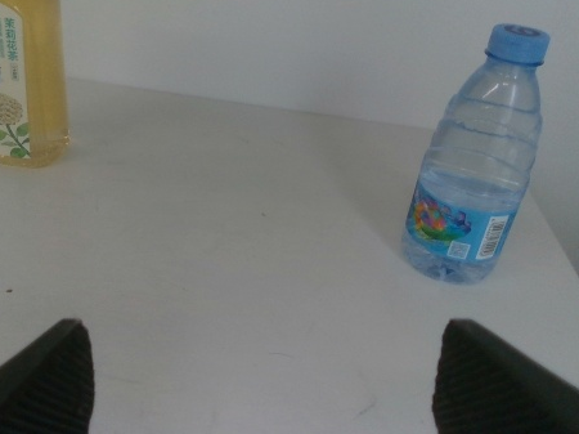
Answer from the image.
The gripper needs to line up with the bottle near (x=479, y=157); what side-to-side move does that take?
Right: 13.9 centimetres
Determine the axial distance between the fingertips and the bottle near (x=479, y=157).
24.2 centimetres
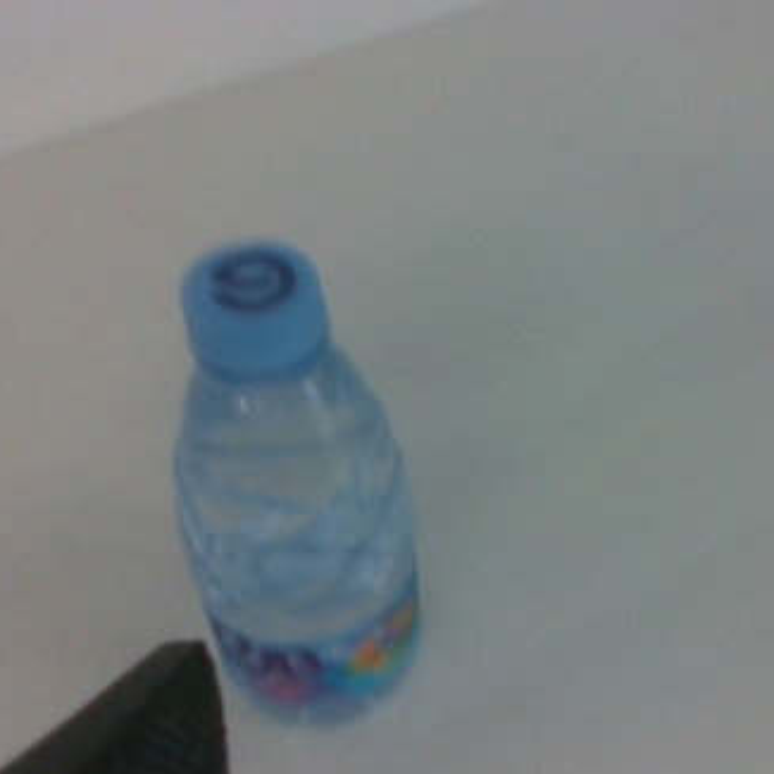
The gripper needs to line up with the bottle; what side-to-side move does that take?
Left: 6.3 centimetres
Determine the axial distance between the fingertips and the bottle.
15.1 centimetres
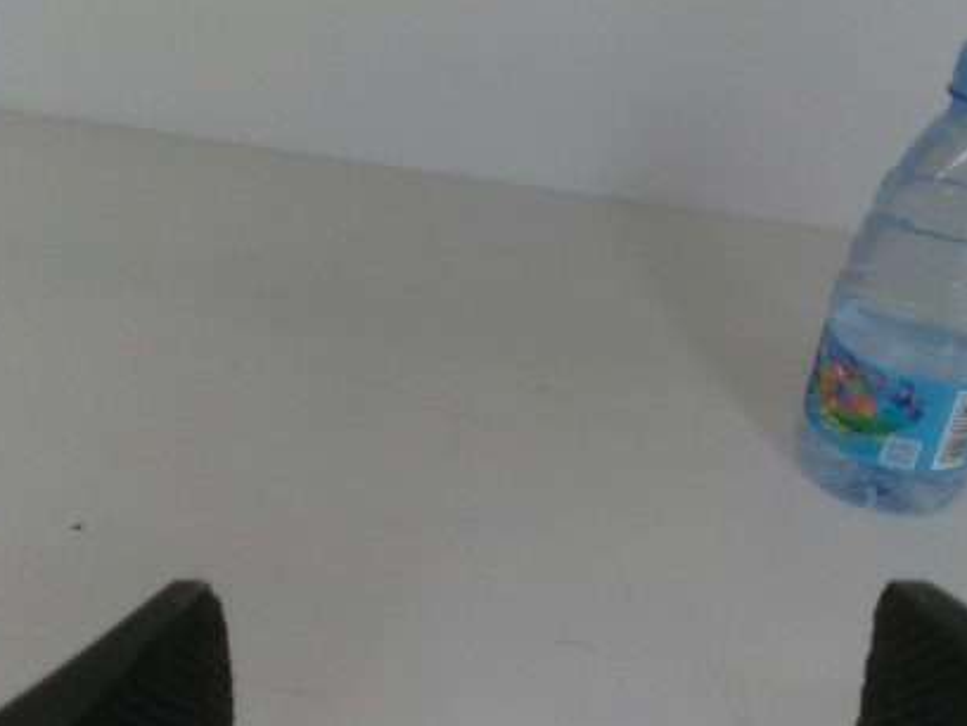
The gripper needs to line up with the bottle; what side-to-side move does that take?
Right: 13.7 centimetres
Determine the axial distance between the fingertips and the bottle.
24.4 centimetres
